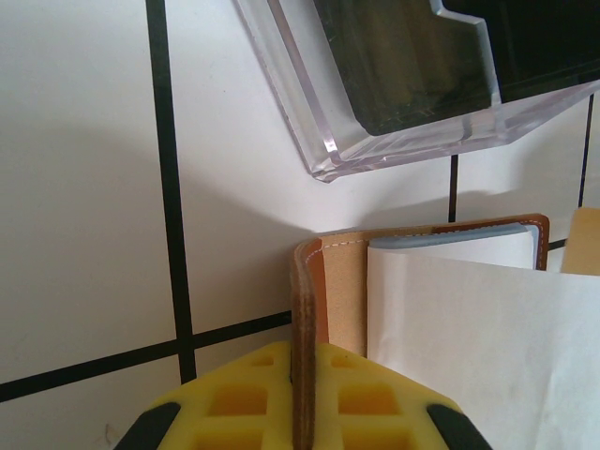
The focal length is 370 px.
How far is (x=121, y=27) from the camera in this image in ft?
0.250

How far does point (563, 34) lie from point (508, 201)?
0.328 ft

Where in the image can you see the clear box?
(375,144)

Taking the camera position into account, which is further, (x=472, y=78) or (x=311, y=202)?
(x=311, y=202)

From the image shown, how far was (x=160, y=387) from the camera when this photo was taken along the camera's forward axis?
3.59 inches

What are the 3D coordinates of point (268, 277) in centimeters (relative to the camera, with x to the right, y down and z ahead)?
(-0.8, 1.4, 10.2)

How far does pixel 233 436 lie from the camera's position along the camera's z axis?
58 millimetres

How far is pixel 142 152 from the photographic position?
0.082m

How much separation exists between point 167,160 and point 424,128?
0.062m

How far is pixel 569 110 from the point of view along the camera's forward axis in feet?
0.557

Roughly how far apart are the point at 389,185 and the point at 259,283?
0.053 metres

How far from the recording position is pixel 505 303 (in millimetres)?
89

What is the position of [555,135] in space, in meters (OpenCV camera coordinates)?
(0.117, -0.042, 0.167)

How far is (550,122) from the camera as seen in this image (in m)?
0.163

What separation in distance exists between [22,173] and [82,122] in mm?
15

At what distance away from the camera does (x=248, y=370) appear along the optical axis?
75 mm

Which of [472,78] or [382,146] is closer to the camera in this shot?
[472,78]

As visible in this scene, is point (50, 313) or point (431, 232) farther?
point (431, 232)
